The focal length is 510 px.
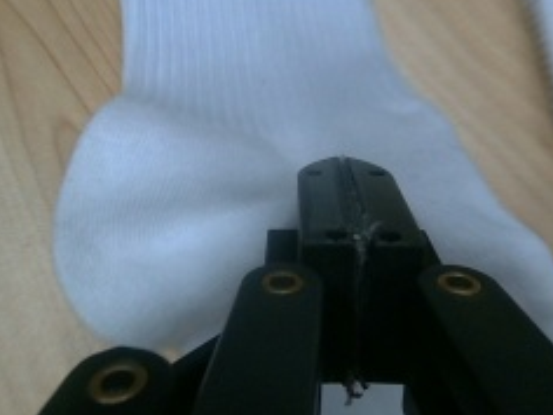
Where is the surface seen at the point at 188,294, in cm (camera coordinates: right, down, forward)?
(-1.7, 1.6, 9.9)

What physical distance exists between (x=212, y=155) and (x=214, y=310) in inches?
1.32

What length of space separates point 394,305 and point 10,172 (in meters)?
0.105

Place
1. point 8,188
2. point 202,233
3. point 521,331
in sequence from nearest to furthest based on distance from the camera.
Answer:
point 521,331 → point 202,233 → point 8,188

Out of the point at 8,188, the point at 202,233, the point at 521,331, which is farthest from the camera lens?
the point at 8,188

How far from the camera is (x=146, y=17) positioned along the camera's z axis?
0.472ft

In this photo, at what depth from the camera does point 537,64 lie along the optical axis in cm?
14.5

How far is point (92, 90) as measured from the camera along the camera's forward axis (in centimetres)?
14.0

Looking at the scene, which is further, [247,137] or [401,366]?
[247,137]

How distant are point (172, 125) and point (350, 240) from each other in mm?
59

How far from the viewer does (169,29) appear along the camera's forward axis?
5.61 inches

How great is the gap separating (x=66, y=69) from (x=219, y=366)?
0.373 ft

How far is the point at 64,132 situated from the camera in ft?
0.446

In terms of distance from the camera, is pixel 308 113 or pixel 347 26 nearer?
pixel 308 113

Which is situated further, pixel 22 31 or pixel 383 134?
pixel 22 31

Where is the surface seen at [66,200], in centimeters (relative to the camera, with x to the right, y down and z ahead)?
(-5.2, -0.2, 12.9)

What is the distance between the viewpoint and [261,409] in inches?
2.08

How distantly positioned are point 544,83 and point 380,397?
0.104 meters

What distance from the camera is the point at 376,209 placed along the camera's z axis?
0.085 meters

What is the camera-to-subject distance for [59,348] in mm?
120

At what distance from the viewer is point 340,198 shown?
0.090 m

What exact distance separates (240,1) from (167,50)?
0.026 meters

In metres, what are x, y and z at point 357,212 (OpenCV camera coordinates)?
(0.014, 0.001, 0.086)
